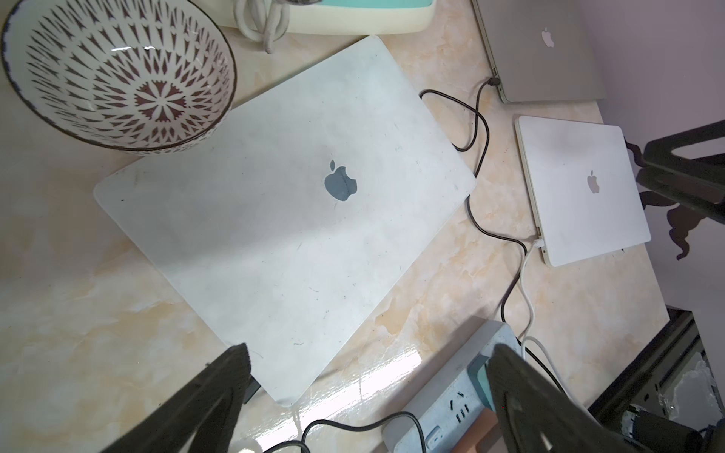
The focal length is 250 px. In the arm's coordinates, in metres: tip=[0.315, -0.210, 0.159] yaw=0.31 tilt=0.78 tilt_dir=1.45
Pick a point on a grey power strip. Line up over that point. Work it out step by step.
Grey power strip: pixel (443, 396)
Spot straight below the gripper: (304, 318)
Offset right in the image ~ 0.129 m
Offset up in the image ~ -0.071 m
Image right, in the arm's axes = (cos(yaw), sin(yaw)) = (cos(0.31), sin(0.31)) = (0.952, 0.305)
Image up, in the arm's axes = (-sin(yaw), cos(yaw)) = (-0.305, 0.952)
Move = offset right * image right + offset up * image up = 0.129 * (0.952, 0.305) + (-0.071) * (-0.305, 0.952) = (0.144, -0.028) m
New position = tip + move = (0.315, -0.210) + (0.144, -0.028) = (0.459, -0.238) m
Length of the move = sqrt(0.144**2 + (-0.028)**2) = 0.147 m
Lined up before moving (within 0.02 m)? 0.147 >= 0.02, so no
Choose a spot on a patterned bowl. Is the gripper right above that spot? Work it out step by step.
Patterned bowl: pixel (118, 78)
Spot straight below the gripper: (304, 318)
Offset right in the image ~ -0.143 m
Offset up in the image ~ 0.163 m
Image right, in the arm's axes = (cos(yaw), sin(yaw)) = (cos(0.31), sin(0.31)) = (0.952, 0.305)
Image up, in the arm's axes = (-sin(yaw), cos(yaw)) = (-0.305, 0.952)
Move = offset right * image right + offset up * image up = -0.143 * (0.952, 0.305) + 0.163 * (-0.305, 0.952) = (-0.186, 0.112) m
New position = tip + move = (0.315, -0.210) + (-0.186, 0.112) = (0.129, -0.098) m
Length of the move = sqrt((-0.186)**2 + 0.112**2) = 0.217 m
Lined up (within 0.02 m)? 0.217 >= 0.02, so no
